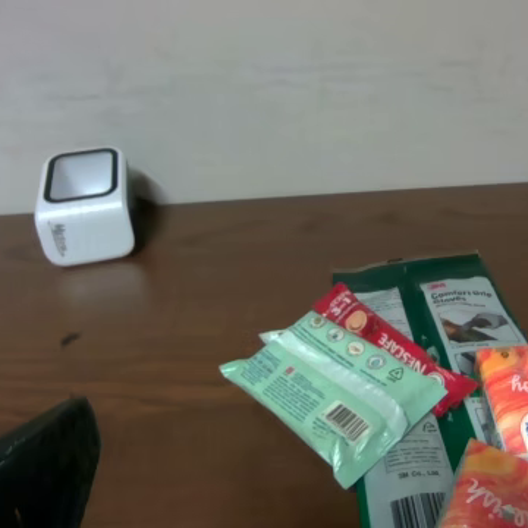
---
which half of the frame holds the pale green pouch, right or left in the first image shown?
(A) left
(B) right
B
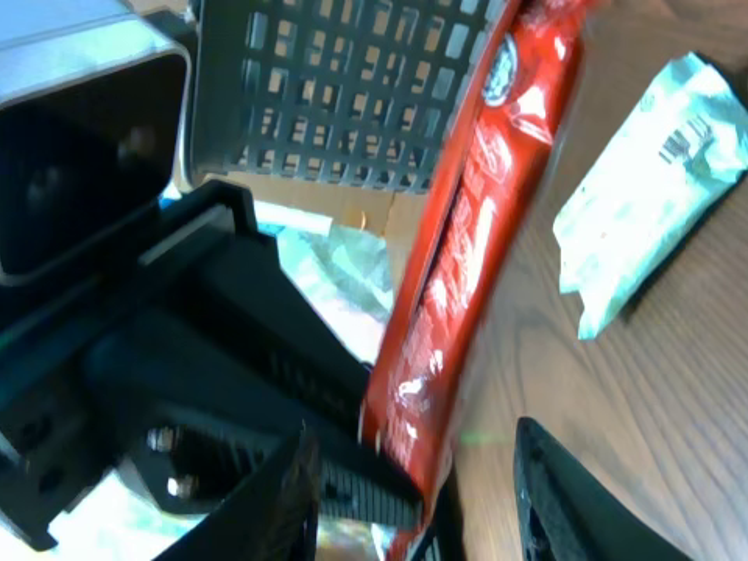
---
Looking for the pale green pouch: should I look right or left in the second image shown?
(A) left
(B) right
B
